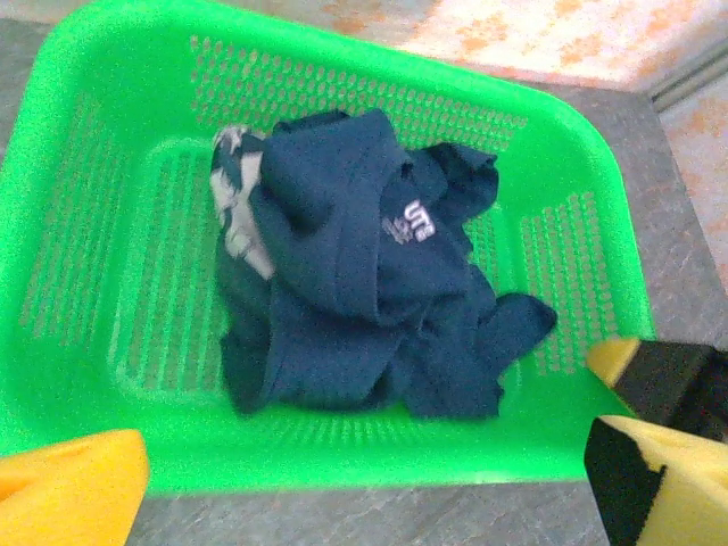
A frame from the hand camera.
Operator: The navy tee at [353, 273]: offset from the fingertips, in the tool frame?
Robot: 0.6 cm to the left, then 3.0 cm down, then 14.2 cm forward
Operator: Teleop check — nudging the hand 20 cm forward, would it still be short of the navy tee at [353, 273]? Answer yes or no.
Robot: No
